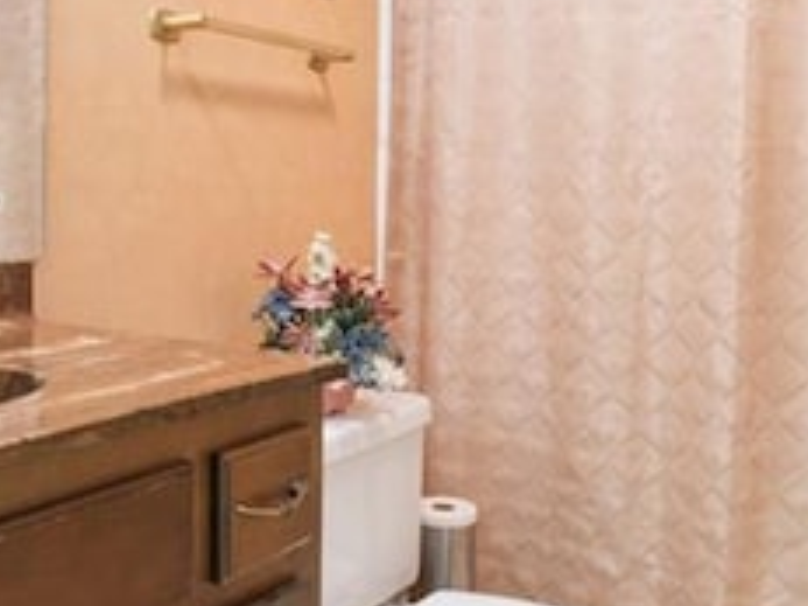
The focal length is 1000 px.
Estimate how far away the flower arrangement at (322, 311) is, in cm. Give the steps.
Opposite edges: (261, 262), (407, 383)
True size ≈ 35.8 cm
Size in pixels = sqrt((407 - 261)^2 + (383 - 262)^2) = 190 px
Depth = focal length * true size / size in pixels = 1000 * 35.8 / 190 = 188.4 cm
